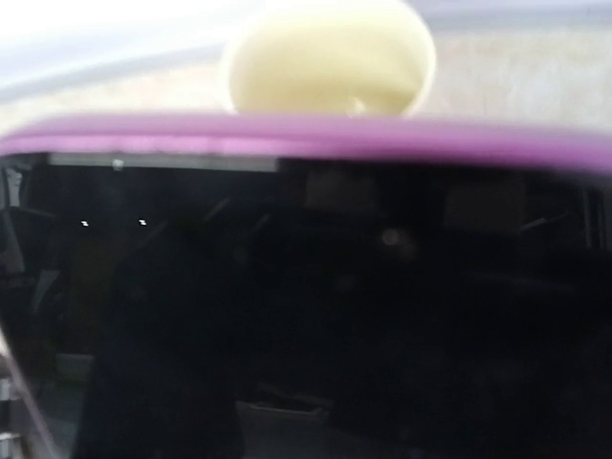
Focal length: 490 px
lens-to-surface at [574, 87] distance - 26.5 cm
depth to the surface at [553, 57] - 27.6 cm
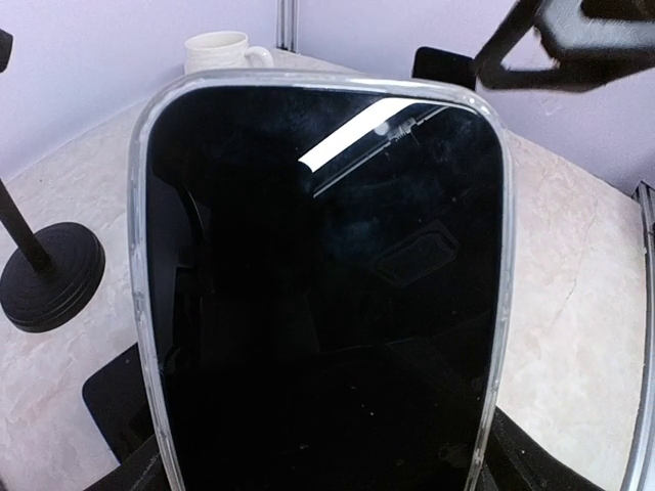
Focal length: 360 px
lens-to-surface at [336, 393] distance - 6.3 cm
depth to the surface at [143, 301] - 5.5 cm
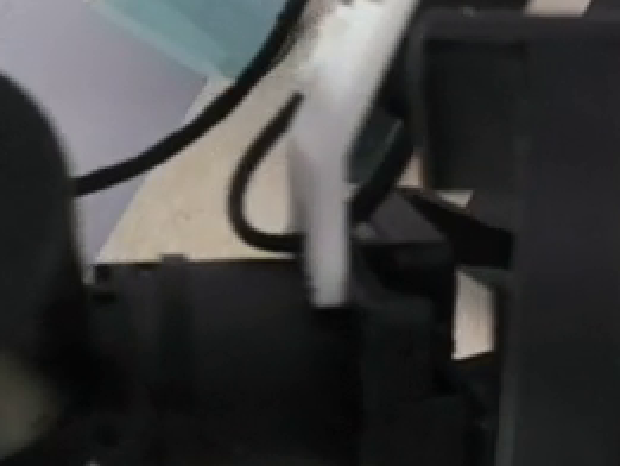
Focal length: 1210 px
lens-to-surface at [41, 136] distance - 19.7 cm
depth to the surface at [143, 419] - 25.0 cm
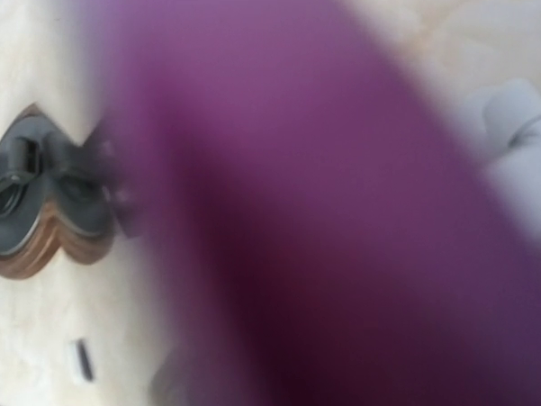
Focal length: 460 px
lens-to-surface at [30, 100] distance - 24.0 cm
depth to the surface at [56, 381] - 17.8 cm
